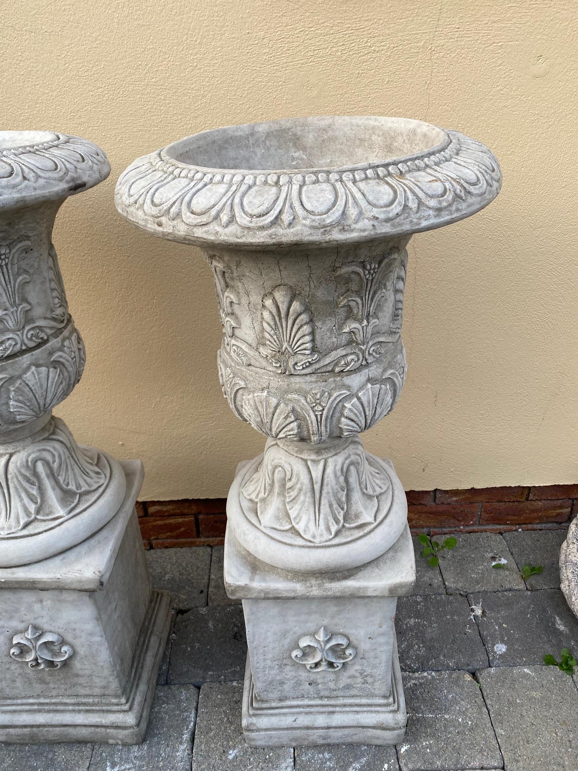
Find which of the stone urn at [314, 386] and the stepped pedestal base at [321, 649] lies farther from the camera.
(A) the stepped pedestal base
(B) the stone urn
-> A
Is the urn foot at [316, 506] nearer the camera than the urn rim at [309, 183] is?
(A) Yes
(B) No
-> B
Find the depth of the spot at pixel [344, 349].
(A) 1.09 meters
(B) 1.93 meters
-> A
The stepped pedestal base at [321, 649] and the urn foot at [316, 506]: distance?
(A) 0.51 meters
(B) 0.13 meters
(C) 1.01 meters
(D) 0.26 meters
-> D
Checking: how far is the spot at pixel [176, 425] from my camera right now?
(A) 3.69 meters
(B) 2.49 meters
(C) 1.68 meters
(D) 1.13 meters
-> C
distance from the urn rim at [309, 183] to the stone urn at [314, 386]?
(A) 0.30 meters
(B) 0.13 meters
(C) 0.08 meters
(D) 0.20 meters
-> A
